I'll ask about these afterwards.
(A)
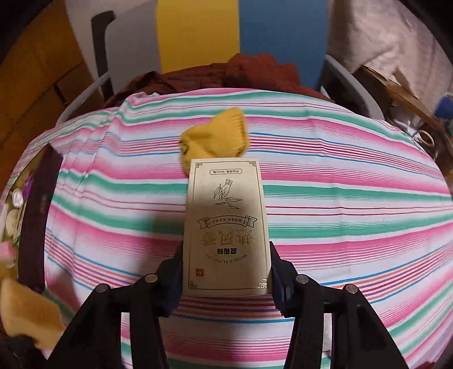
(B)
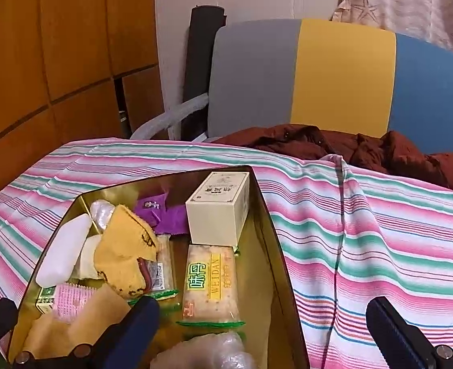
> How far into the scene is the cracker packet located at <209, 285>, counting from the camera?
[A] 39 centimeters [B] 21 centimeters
B
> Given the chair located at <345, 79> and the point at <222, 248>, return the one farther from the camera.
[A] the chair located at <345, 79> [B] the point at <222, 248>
A
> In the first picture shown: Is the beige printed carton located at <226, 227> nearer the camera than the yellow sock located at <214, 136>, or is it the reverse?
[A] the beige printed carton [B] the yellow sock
A
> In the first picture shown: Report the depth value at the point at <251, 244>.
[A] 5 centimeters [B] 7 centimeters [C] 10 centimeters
C
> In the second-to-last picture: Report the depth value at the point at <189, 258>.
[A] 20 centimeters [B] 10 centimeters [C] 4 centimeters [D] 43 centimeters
B
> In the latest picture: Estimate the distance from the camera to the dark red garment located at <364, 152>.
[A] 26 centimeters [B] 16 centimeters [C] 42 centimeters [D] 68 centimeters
D
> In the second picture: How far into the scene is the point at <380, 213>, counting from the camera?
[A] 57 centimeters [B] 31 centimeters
B
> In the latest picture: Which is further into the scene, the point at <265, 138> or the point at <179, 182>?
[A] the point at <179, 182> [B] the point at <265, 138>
B
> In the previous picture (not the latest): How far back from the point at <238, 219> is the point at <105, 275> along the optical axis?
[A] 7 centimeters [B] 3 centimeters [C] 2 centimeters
B
